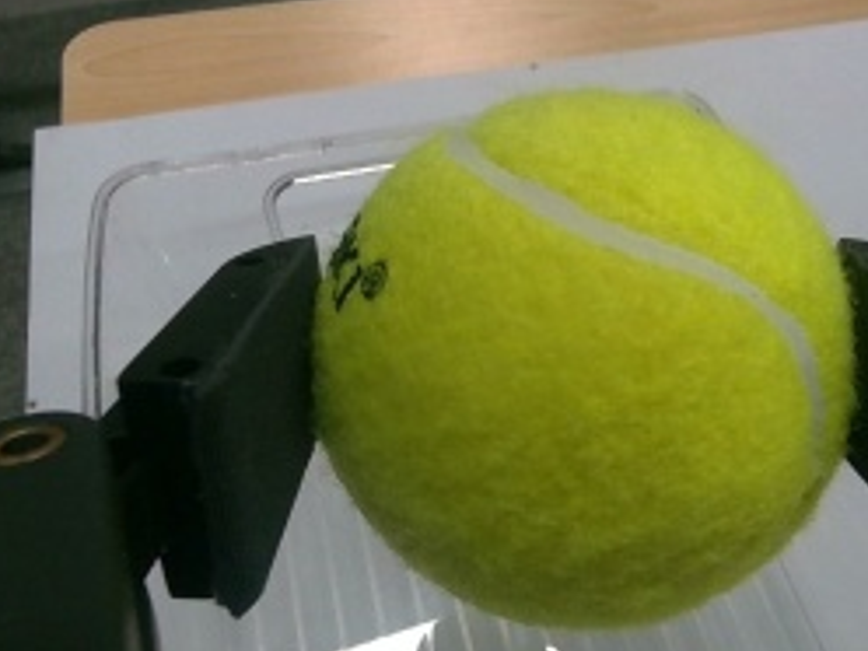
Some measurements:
Operator: Could you tell me the width of the tennis ball?
A) 7 centimeters B) 3 centimeters
Robot: A) 7 centimeters
